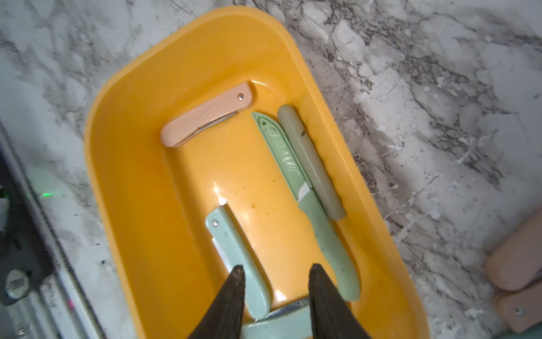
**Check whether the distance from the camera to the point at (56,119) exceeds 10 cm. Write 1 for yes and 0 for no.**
1

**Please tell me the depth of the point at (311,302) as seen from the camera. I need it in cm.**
9.0

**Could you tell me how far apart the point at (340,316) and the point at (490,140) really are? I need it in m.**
0.187

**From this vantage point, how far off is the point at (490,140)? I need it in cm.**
15.1

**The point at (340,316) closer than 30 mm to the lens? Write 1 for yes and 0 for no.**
0

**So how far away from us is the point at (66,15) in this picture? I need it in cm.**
22.6

